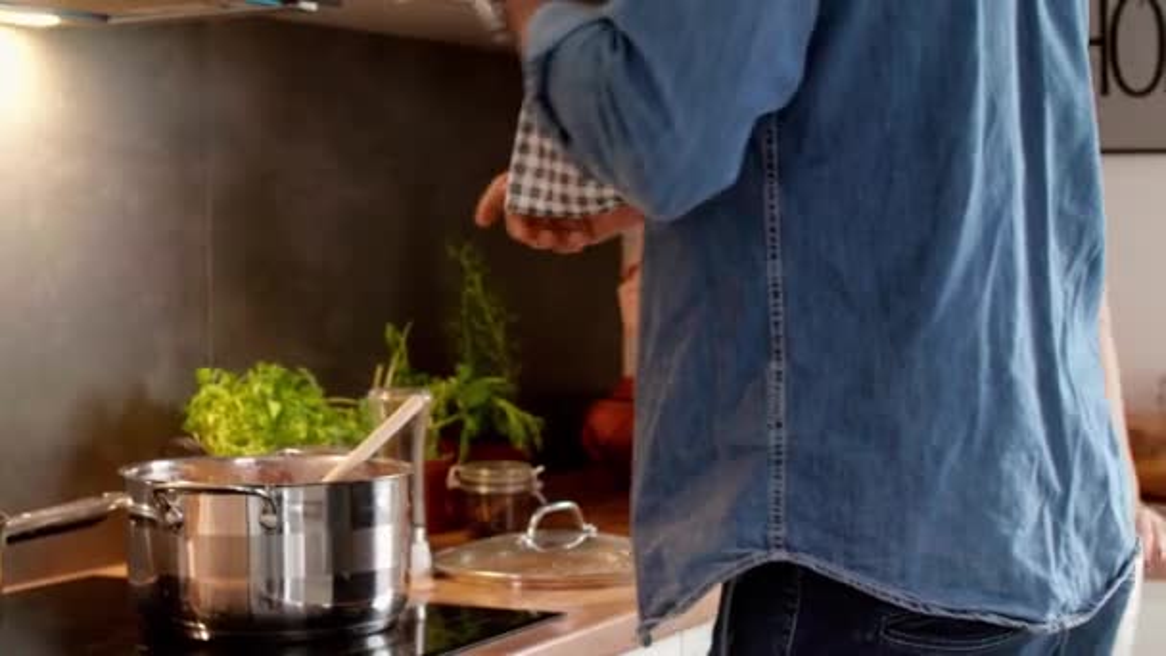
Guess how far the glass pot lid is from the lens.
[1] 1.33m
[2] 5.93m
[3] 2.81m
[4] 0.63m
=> [3] 2.81m
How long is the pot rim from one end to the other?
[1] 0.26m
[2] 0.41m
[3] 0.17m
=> [1] 0.26m
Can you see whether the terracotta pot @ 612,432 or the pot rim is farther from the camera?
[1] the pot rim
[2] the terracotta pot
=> [2] the terracotta pot
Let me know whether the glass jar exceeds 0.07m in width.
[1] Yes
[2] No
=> [1] Yes
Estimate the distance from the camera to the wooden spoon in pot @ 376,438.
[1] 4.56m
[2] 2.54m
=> [2] 2.54m
